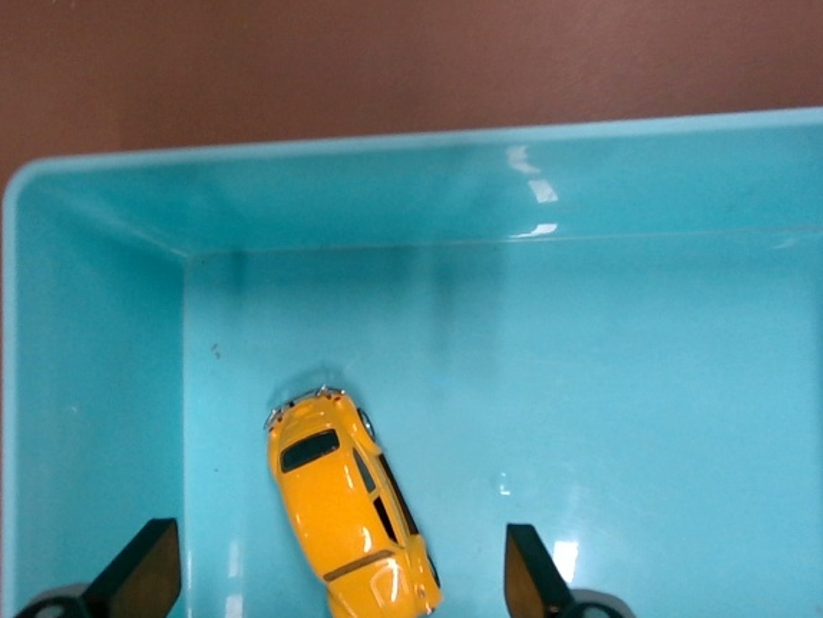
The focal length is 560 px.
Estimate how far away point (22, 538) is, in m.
0.164
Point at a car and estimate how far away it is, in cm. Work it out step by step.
Position in the image: (353, 516)
Edge pixels: (297, 536), (399, 490)
Span in the image = sqrt((399 - 297)^2 + (536 - 490)^2) = 112 px
Physical span: about 4.7 cm
Distance = focal length * physical span / span in the image = 560 * 4.7 / 112 = 23.5 cm
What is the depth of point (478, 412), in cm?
25.0
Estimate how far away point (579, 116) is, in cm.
25.2
